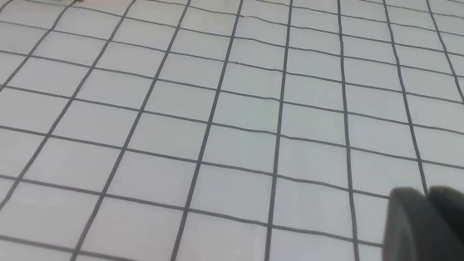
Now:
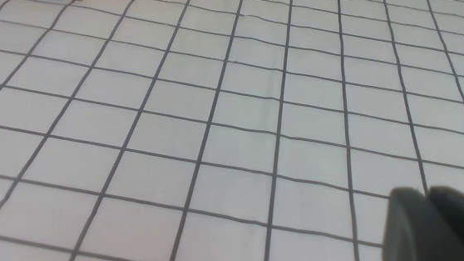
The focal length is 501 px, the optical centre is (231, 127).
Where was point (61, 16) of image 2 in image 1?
[61, 17]
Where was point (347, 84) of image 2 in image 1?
[346, 85]
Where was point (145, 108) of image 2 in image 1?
[146, 109]
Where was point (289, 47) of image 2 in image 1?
[289, 48]
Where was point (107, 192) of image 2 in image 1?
[108, 192]
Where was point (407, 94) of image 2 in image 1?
[407, 95]
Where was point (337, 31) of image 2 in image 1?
[336, 32]
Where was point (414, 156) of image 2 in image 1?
[414, 156]
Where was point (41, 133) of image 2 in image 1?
[42, 133]
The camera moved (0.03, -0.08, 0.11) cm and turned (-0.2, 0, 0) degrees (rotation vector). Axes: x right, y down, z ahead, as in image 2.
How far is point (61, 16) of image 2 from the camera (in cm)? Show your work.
Same point in image 1: (61, 17)
Lens distortion: small
Without the rotation = (61, 17) rotated by (0.2, 0, 0) degrees = (61, 15)
Parallax in y = 15 - 16 = -1 px, too small to triangulate
Depth by eye ≈ 41.9 cm
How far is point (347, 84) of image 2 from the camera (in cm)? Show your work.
Same point in image 1: (346, 85)
Lens distortion: small
Without the rotation = (346, 85) rotated by (0.2, 0, 0) degrees = (346, 83)
Parallax in x = 346 - 347 = -1 px, too small to triangulate
Depth by eye ≈ 39.2 cm
